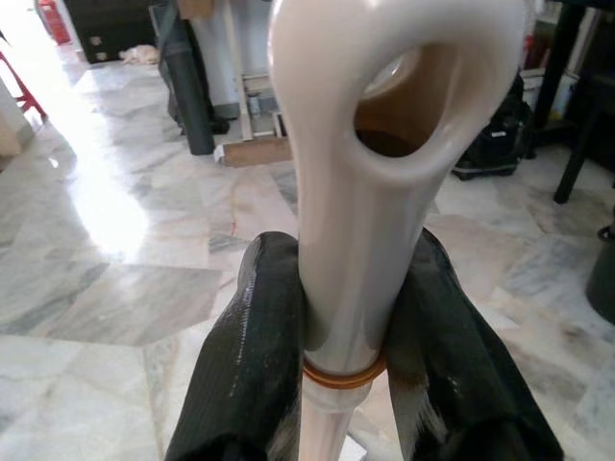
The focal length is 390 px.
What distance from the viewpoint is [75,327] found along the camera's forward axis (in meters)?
1.08

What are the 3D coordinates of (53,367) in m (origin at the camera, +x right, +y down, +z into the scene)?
(-0.653, 0.347, 0.984)

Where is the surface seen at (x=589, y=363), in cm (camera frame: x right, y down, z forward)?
(65.2, 31.4, 92.0)

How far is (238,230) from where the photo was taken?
53.91 inches

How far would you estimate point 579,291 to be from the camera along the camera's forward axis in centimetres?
108.0

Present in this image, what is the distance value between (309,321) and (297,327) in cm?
1.4

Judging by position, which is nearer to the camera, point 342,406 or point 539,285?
point 342,406

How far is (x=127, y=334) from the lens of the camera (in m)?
1.05

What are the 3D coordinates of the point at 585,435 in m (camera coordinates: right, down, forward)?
(0.565, 0.425, 0.812)

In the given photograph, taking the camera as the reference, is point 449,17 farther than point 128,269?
No

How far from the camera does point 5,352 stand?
3.363ft

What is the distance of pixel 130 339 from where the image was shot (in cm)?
103.8

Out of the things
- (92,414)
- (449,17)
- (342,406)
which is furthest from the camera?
(92,414)

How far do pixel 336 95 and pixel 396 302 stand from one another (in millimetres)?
42

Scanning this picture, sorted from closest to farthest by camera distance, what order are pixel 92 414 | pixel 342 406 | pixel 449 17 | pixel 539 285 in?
pixel 449 17 → pixel 342 406 → pixel 92 414 → pixel 539 285

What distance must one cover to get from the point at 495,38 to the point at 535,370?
104.4 centimetres

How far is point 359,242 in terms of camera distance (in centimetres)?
6.3

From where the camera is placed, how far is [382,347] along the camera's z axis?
89 mm

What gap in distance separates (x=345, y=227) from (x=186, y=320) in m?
1.10

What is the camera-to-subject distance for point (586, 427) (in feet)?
2.69

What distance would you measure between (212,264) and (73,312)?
1.349 ft

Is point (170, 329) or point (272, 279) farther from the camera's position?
point (170, 329)

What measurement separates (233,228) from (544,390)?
1013 millimetres
